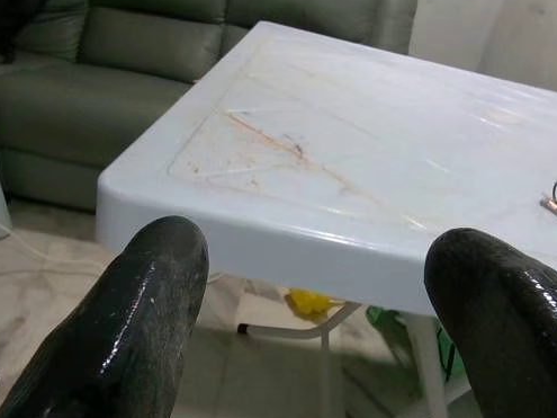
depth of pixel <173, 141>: 34.2 cm.
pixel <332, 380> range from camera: 107.9 cm.
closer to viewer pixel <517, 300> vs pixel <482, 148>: Pixel <517, 300>.
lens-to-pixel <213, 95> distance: 46.1 cm.
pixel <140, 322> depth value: 6.5 cm.
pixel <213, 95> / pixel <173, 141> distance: 13.5 cm.
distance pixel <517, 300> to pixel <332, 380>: 108.5 cm.
